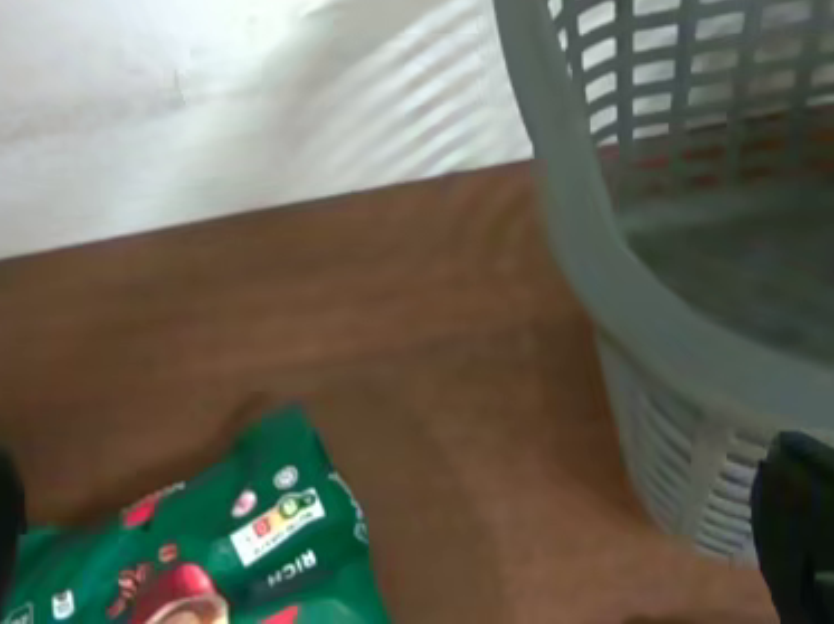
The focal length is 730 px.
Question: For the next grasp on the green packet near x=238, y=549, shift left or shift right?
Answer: left

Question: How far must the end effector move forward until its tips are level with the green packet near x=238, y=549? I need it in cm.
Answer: 18.1 centimetres

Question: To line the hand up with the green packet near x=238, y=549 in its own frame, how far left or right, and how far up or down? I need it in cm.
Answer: left by 8.3 centimetres, down by 23.3 centimetres

